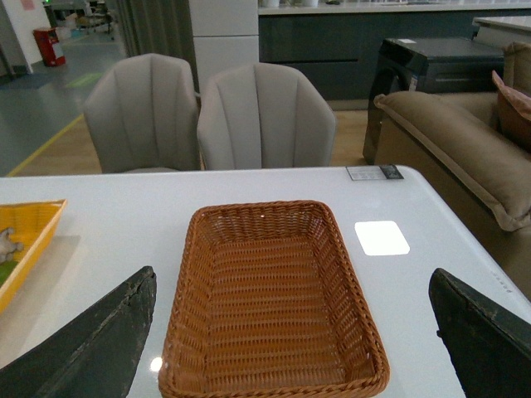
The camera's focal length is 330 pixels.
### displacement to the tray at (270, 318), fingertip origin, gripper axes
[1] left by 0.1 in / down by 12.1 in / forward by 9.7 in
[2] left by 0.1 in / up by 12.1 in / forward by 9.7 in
1

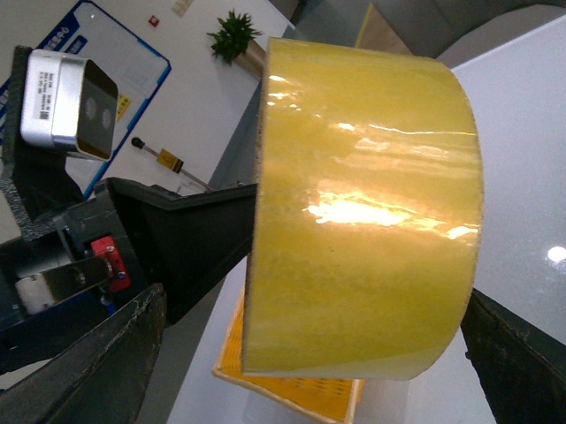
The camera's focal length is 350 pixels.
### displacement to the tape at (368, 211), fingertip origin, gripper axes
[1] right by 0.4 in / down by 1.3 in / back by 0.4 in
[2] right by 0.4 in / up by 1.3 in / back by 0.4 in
2

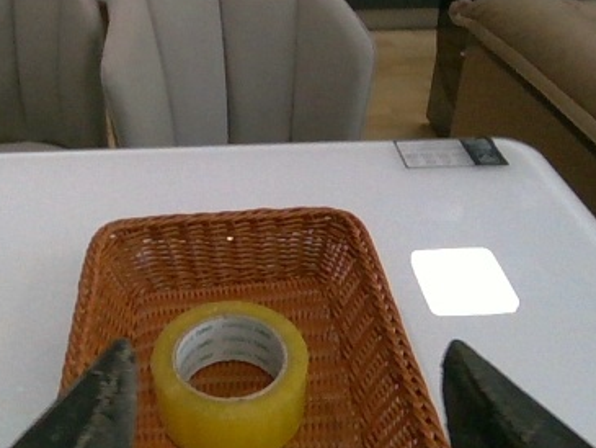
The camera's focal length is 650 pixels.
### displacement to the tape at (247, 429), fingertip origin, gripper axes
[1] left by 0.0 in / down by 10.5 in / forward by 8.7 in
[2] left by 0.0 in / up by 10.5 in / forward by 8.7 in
1

